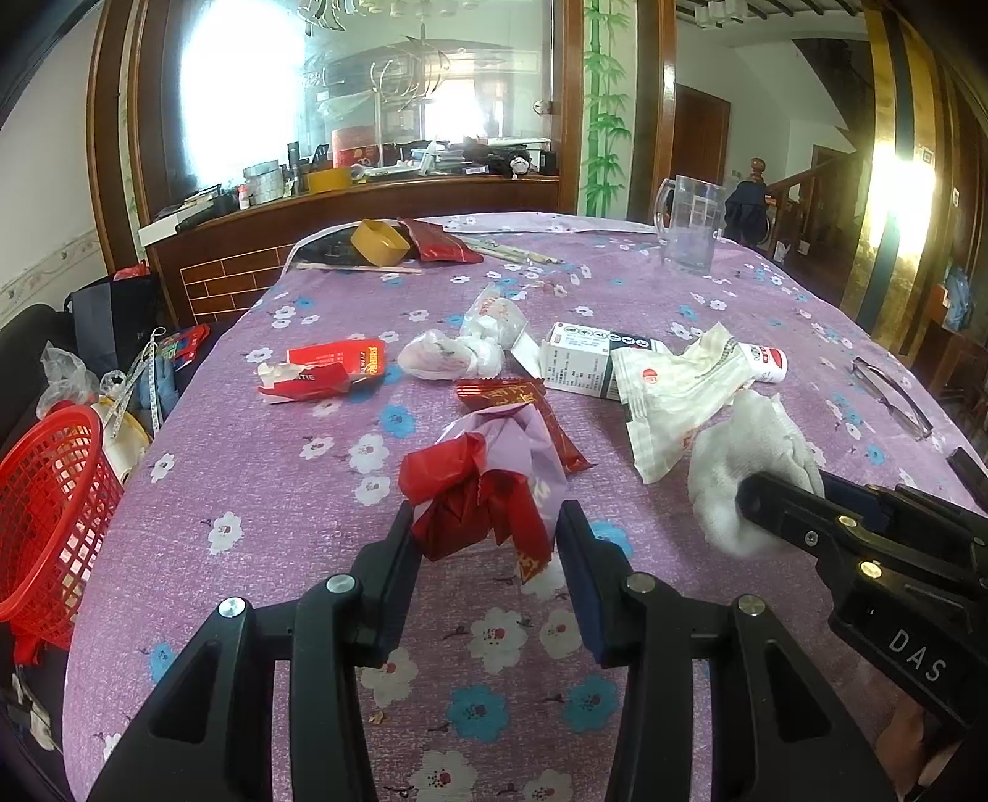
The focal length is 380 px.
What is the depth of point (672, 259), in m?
0.52
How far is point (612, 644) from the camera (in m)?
0.06
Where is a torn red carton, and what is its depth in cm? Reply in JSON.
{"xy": [317, 371], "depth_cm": 21.1}
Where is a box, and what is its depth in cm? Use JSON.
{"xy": [578, 363], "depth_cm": 23.7}
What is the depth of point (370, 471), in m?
0.20
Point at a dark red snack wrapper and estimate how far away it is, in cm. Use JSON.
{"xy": [478, 393], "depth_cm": 20.6}
